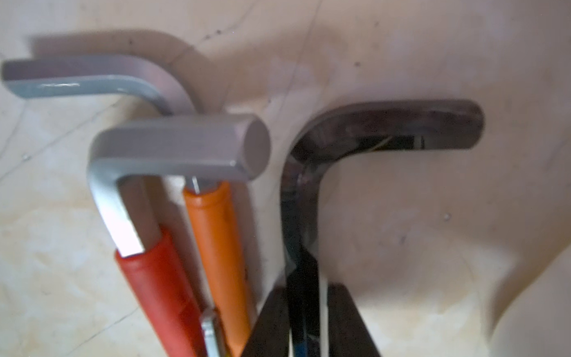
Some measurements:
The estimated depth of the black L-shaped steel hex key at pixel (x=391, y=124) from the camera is 64 millimeters.
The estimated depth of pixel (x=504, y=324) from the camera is 97 millimeters.
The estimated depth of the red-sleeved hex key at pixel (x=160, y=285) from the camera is 83 millimeters.
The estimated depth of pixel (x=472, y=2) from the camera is 56 millimeters.
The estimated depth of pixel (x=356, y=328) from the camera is 77 millimeters.
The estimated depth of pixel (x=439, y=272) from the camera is 92 millimeters.
